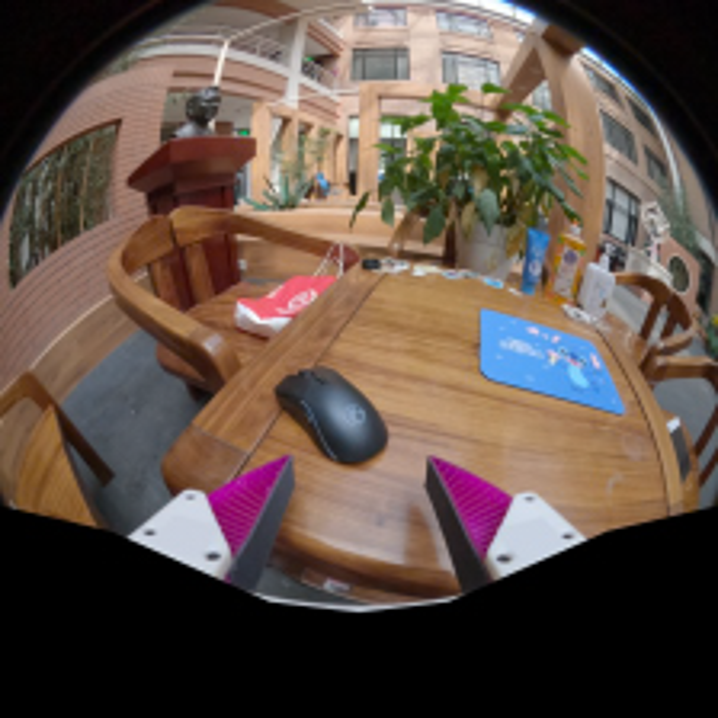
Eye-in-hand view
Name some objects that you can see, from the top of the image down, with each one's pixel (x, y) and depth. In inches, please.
- red wooden pedestal: [181, 171]; 35.2 in
- blue tube: [536, 242]; 20.1 in
- orange bottle: [568, 251]; 18.7 in
- wooden chair: [190, 315]; 32.0 in
- red and white bag: [267, 315]; 25.9 in
- blue mouse pad: [514, 350]; 14.5 in
- black computer mouse: [334, 411]; 9.3 in

